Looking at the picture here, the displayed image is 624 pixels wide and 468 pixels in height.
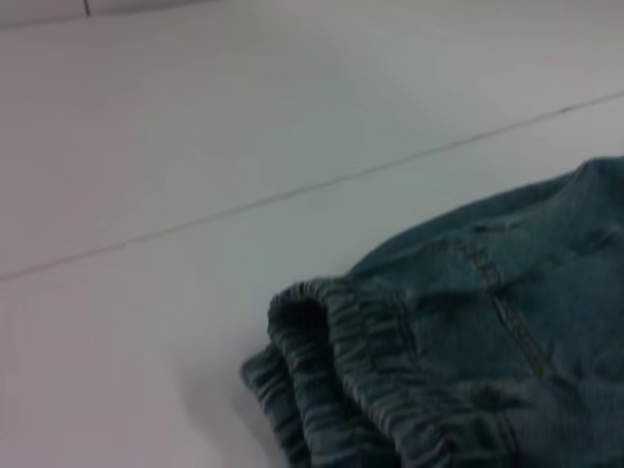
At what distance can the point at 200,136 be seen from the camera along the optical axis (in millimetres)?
542

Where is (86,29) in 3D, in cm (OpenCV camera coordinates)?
(-30.2, -28.6, 82.7)

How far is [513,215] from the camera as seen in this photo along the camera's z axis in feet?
1.308

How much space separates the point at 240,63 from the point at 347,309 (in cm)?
47.4

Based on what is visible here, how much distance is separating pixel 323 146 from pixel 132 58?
33.4cm

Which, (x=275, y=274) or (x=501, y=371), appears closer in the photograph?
(x=501, y=371)

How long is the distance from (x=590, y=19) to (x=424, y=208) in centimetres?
54.7

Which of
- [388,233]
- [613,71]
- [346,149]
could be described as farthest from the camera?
[613,71]

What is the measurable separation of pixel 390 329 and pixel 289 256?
109 millimetres

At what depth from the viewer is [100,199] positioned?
458 millimetres

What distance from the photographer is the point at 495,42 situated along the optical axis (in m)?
0.738

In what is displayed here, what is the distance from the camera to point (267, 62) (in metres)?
0.700

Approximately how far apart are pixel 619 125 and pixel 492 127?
113 mm

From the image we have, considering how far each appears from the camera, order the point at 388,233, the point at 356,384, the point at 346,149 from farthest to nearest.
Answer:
the point at 346,149
the point at 388,233
the point at 356,384

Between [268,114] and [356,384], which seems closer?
[356,384]

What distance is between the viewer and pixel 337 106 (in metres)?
0.590

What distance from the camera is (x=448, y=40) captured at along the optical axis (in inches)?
29.48

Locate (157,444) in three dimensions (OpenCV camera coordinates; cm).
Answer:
(-6.9, 9.7, 28.0)

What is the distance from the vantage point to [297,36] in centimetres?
77.8

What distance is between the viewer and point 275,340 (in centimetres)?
29.5

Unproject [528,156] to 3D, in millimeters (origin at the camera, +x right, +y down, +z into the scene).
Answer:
(186, -67, 499)

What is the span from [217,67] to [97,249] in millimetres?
351

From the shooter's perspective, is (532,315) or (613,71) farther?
(613,71)
